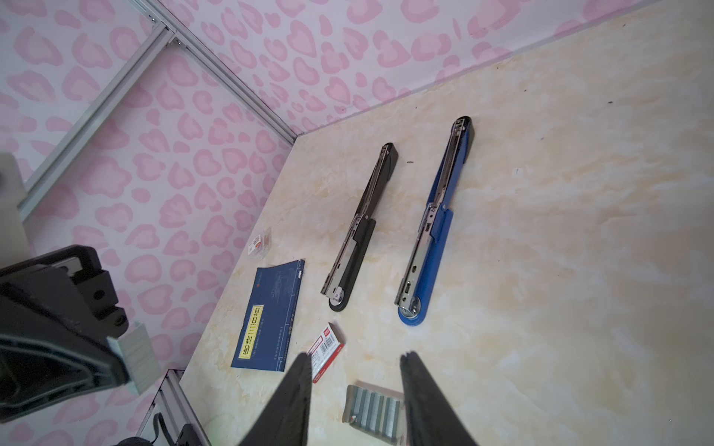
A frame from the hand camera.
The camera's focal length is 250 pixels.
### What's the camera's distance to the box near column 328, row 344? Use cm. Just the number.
36.2

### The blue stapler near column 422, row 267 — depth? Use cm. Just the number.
31.2

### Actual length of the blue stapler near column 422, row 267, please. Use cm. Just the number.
28.9

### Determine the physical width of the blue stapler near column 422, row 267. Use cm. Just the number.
3.9

